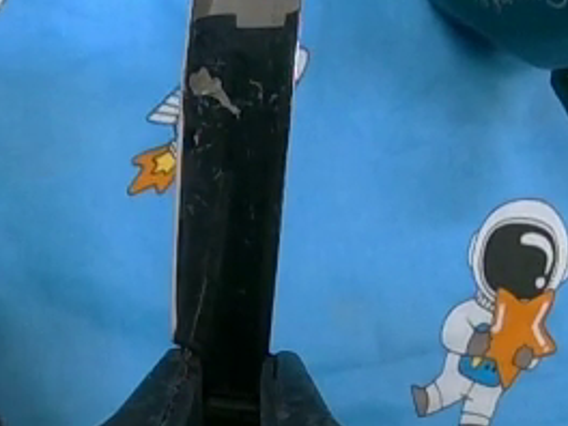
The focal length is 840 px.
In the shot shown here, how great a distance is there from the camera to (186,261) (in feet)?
0.451

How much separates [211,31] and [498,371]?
180 millimetres

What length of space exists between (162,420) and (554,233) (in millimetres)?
197

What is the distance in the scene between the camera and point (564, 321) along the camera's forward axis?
10.94 inches

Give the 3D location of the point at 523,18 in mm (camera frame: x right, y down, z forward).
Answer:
(58, -47, 208)

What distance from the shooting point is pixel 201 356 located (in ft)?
0.455

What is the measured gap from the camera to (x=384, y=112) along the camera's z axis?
245 mm

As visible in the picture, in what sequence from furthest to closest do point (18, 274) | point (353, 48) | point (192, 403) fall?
point (353, 48) > point (18, 274) > point (192, 403)

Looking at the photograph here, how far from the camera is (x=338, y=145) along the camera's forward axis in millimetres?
240

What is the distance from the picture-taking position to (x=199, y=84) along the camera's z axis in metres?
0.131

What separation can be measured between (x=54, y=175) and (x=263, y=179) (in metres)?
0.095

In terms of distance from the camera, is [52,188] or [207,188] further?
[52,188]

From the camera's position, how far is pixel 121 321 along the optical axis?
22.0 centimetres

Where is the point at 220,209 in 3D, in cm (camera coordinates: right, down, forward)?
(-1.0, 0.0, 13.4)

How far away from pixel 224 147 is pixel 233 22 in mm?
19

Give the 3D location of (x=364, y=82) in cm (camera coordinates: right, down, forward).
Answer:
(2.3, -3.6, 24.2)

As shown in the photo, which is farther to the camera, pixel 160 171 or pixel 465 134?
pixel 465 134

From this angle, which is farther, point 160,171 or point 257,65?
point 160,171

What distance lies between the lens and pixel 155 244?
0.222 meters

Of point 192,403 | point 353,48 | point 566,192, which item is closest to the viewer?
point 192,403

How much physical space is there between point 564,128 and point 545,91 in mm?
14

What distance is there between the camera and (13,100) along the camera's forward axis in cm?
20.5

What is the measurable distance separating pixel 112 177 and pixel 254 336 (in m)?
0.091
